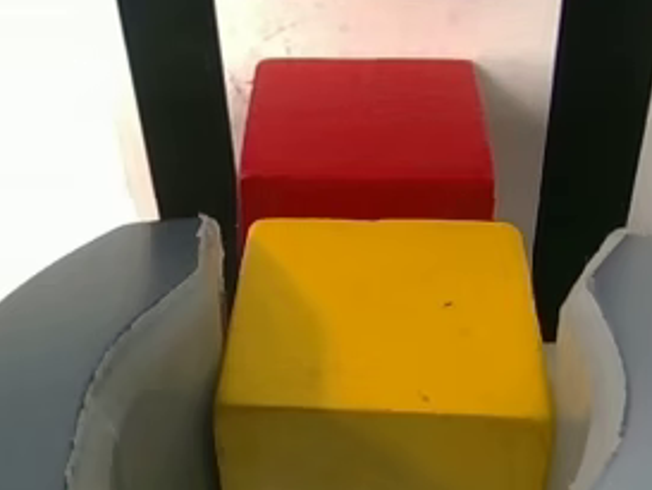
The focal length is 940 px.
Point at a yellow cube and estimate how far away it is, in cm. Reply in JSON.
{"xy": [383, 395], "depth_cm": 10.4}
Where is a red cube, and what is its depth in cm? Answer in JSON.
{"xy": [366, 139], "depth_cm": 15.0}
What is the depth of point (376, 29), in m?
0.17
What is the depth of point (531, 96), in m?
0.17
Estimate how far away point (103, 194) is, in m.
0.20
